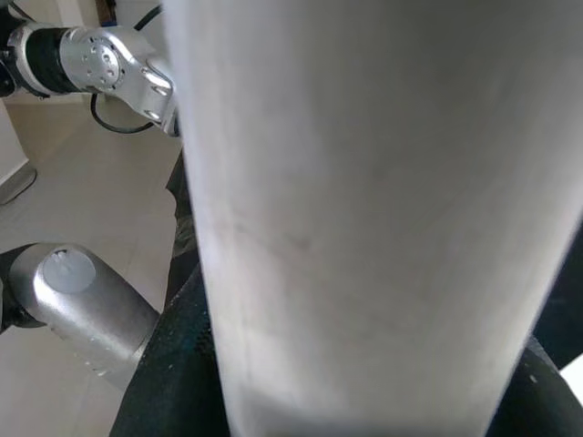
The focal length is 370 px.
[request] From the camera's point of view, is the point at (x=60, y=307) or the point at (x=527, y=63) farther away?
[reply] the point at (x=60, y=307)
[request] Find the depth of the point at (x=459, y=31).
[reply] 3.9 cm
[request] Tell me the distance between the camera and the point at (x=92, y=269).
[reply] 36.7 cm
